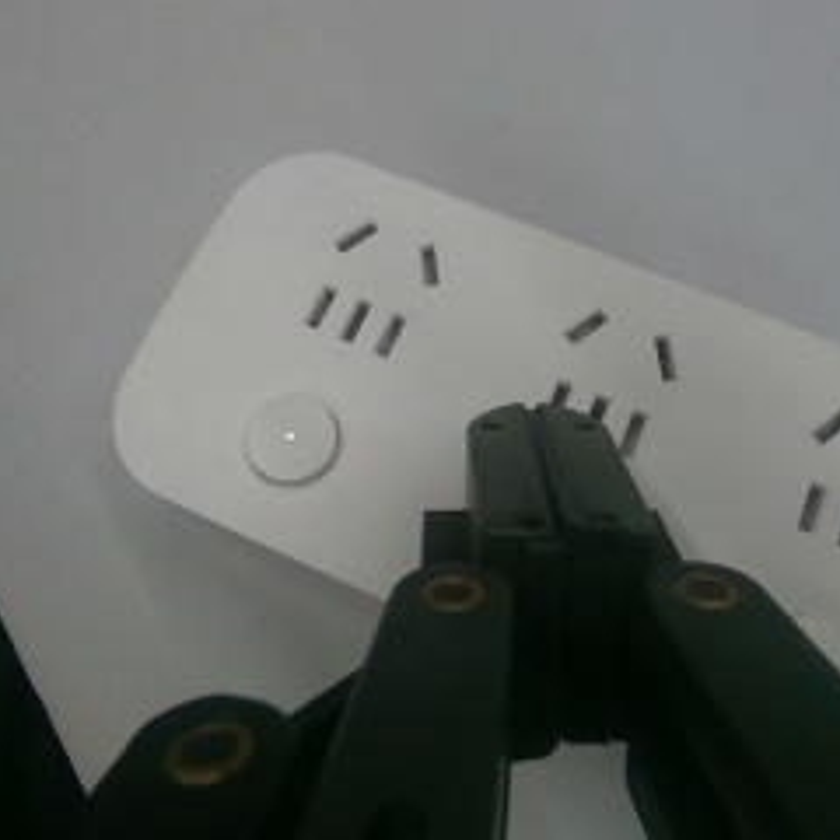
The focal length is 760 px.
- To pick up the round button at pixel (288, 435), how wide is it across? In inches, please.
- It's about 0.6 in across.
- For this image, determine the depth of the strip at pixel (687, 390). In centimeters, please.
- Approximately 12.3 cm.
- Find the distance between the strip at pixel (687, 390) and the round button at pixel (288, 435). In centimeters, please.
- My estimate is 6.4 cm.
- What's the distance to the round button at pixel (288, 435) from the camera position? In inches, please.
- Somewhere near 4.7 in.
